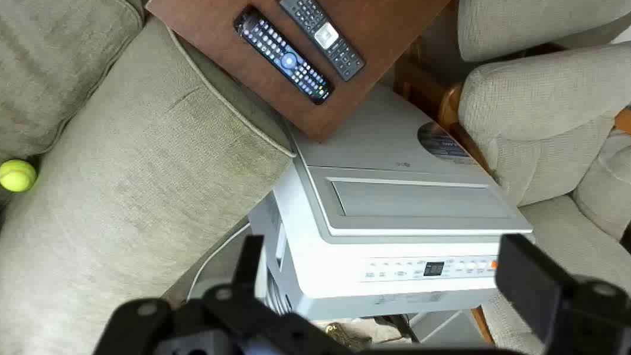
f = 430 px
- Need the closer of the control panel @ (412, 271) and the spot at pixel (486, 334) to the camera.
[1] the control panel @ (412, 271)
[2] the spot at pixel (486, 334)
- 1
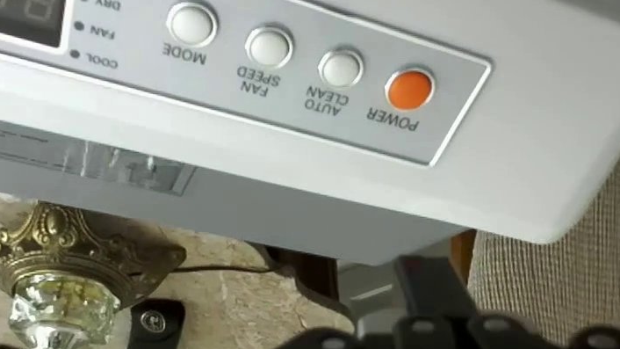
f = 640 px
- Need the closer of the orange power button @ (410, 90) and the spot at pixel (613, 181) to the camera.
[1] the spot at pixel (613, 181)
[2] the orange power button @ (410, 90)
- 2
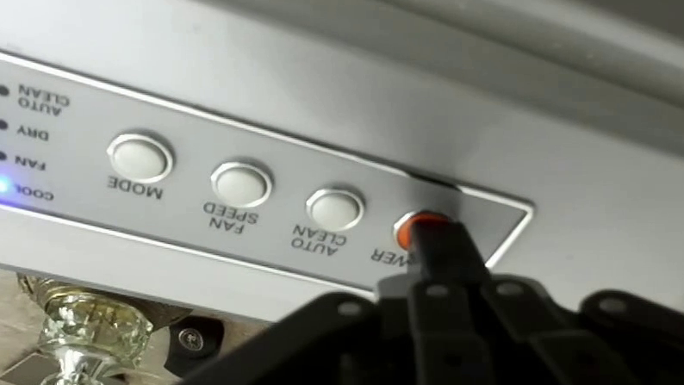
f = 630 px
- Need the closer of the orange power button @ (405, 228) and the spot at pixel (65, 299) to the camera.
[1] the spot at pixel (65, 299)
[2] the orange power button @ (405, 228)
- 2
